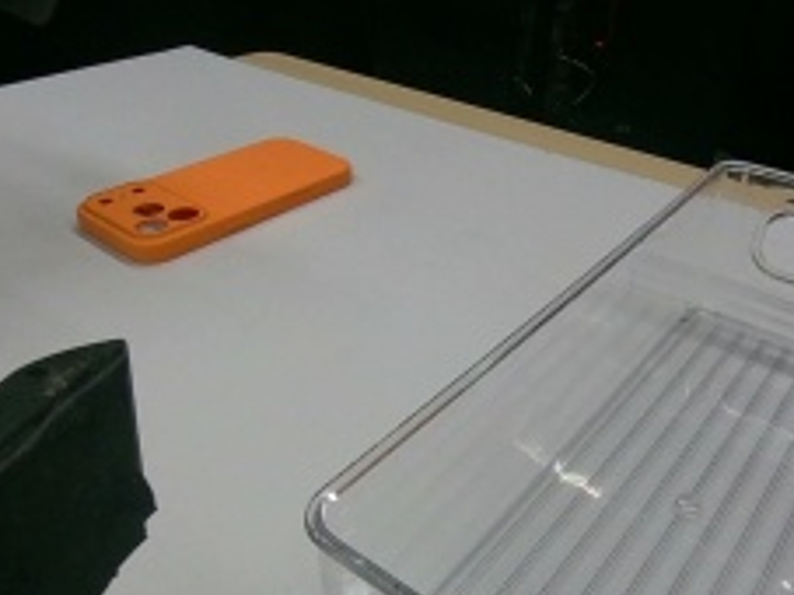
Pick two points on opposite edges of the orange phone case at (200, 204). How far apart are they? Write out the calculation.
Actual size ~ 15.3 cm
Opposite edges: (93, 237), (344, 161)
Apparent size = sqrt((344 - 93)**2 + (237 - 161)**2) = 262 px
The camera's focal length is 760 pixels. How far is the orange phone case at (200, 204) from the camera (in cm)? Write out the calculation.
Distance from the camera = focal length * actual size / apparent size = 760 * 15.3 / 262 = 44.4 cm
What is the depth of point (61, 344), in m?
0.323
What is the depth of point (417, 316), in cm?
34.9
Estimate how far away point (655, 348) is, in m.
0.328
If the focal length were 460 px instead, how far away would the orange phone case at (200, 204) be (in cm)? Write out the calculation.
Distance from the camera = focal length * actual size / apparent size = 460 * 15.3 / 262 = 26.9 cm
